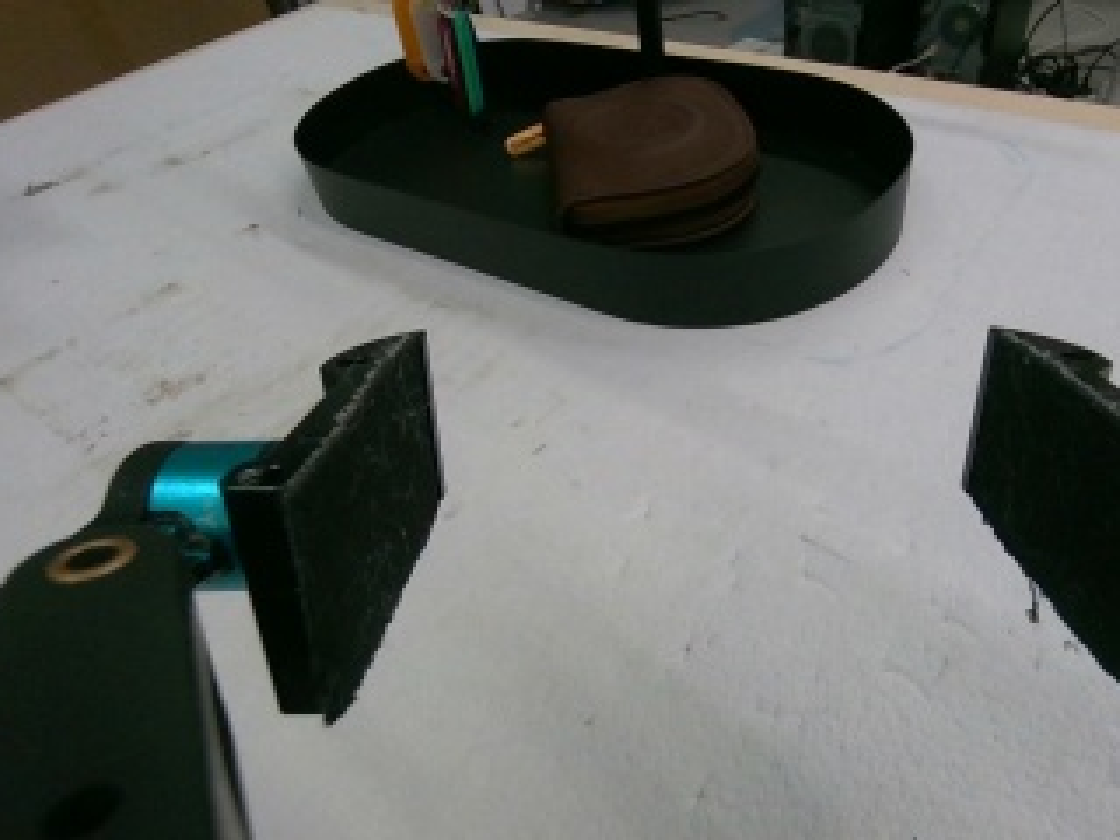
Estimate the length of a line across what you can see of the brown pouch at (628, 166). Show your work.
Actual size ≈ 8.0 cm
Edge pixels: (553, 179), (753, 146)
Size in the image = sqrt((753 - 553)^2 + (179 - 146)^2) = 203 px
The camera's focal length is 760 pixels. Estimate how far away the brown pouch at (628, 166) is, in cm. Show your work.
Distance = focal length * actual size / size in the image = 760 * 8.0 / 203 = 30.0 cm
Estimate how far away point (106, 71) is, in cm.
148.8
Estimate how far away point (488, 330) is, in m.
0.277
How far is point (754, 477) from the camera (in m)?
0.213
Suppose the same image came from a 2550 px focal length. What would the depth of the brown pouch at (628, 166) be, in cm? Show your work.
Distance = focal length * actual size / size in the image = 2550 * 8.0 / 203 = 100.5 cm
